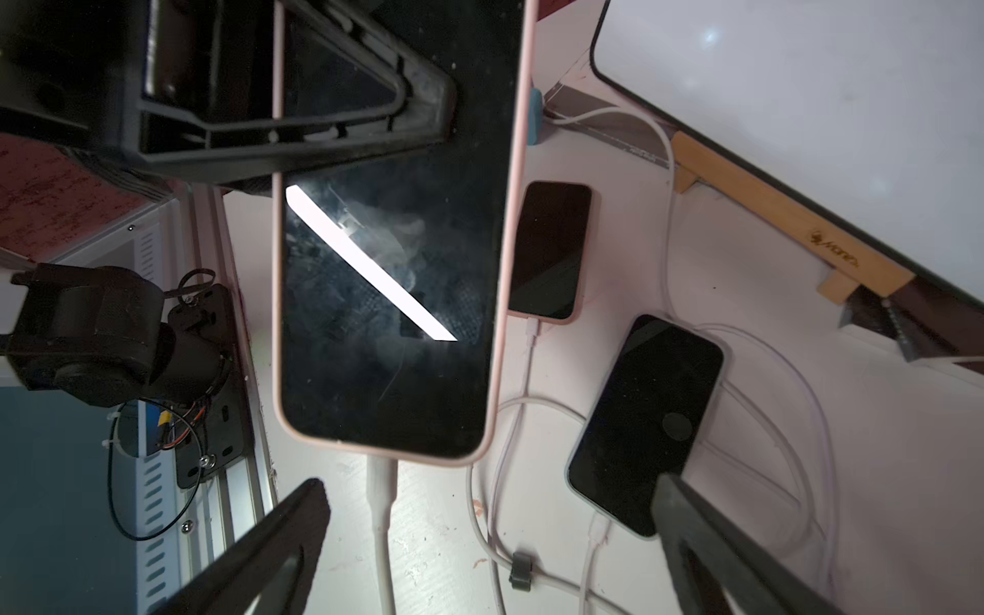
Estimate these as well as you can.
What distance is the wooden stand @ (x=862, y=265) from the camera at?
about 249 mm
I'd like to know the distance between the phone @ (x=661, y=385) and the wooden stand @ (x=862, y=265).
about 161 mm
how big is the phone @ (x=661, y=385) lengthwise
about 150 mm
